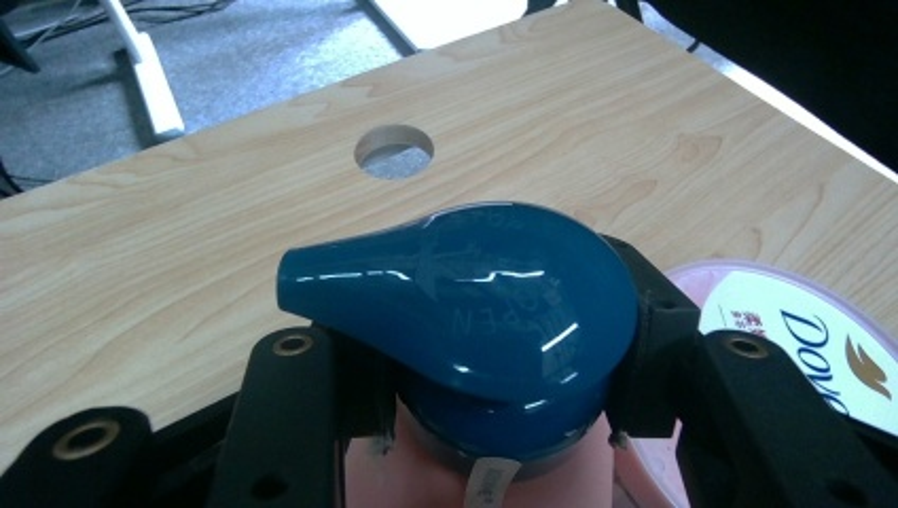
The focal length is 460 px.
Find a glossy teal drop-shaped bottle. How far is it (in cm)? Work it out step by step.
Location: (483, 291)
Opposite edges: (390, 229), (602, 408)
Size in the image = √((602 − 390)² + (408 − 229)²) = 277 px
Real size ≈ 4.9 cm
Depth = focal length × real size / size in the image = 460 × 4.9 / 277 = 8.1 cm
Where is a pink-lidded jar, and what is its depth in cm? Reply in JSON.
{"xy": [757, 299], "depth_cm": 15.1}
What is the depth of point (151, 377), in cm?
20.8
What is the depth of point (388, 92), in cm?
32.8
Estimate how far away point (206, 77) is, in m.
1.323
